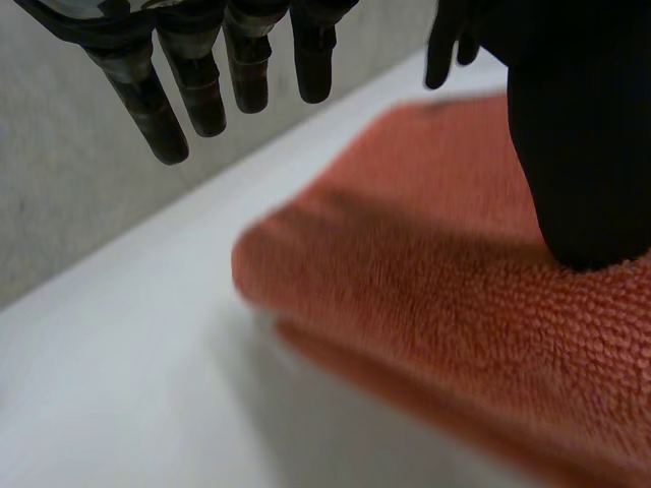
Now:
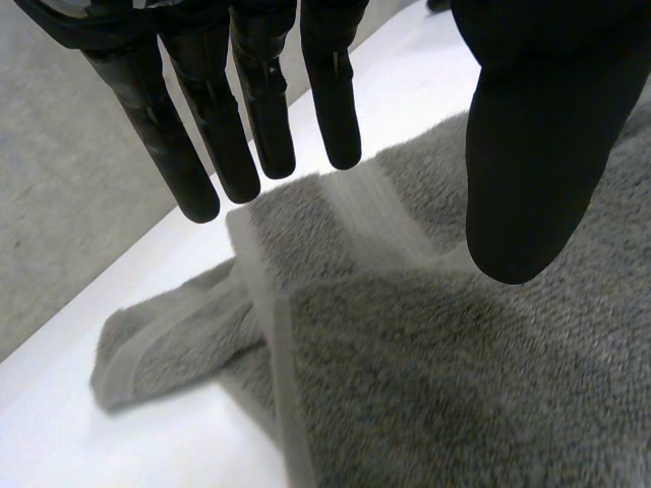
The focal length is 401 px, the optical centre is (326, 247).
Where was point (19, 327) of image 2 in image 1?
[10, 288]
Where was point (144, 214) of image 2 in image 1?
[153, 197]
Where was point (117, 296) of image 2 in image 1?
[98, 278]
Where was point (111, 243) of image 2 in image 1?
[114, 221]
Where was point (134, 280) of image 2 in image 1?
[118, 265]
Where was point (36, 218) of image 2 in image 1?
[44, 184]
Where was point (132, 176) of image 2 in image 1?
[147, 158]
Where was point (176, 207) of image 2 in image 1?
[185, 196]
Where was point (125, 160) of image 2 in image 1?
[142, 141]
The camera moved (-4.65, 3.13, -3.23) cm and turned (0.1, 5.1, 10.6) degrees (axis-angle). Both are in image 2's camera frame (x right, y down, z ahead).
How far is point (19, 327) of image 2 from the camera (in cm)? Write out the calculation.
In image 1: (10, 288)
Lens distortion: small
With the camera's turn undone = (10, 288) rotated by (-0.1, -5.1, -10.6) degrees = (-38, 357)
Shift in x = -38 - 19 = -57 px
Pixels from centre = -38 - 326 = -364 px
Depth = (focal length * move right - pixels from centre * move ahead) / shift = (401 * (-4.65) - (-364) * (-3.23)) / (-57) = (-1864.65 - 1175.72) / (-57) = -3040.37 / (-57) = 53.3 cm
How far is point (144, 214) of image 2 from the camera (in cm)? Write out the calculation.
In image 1: (153, 197)
Lens distortion: small
With the camera's turn undone = (153, 197) rotated by (-0.1, -5.1, -10.6) degrees = (102, 233)
Shift in x = 102 - 144 = -42 px
Pixels from centre = 102 - 326 = -224 px
Depth = (focal length * move right - pixels from centre * move ahead) / shift = (401 * (-4.65) - (-224) * (-3.23)) / (-42) = (-1864.65 - 723.52) / (-42) = -2588.17 / (-42) = 61.6 cm
